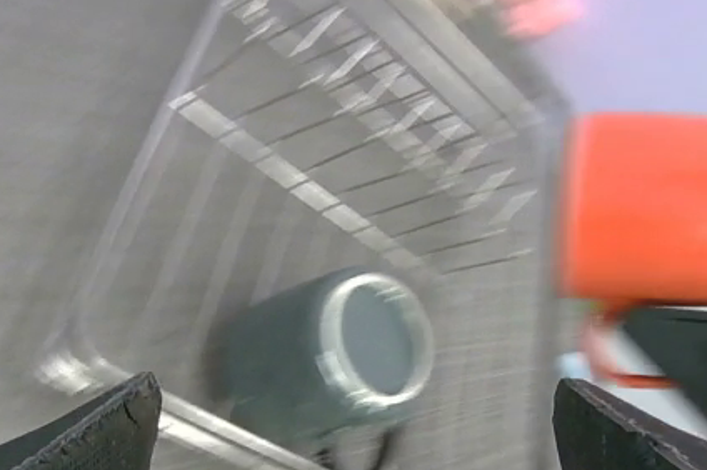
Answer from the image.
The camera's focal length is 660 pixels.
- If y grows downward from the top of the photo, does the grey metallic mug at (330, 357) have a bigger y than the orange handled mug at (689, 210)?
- yes
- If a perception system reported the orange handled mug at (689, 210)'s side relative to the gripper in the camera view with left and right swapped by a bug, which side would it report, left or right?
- left
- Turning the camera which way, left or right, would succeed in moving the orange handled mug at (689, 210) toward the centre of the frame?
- right
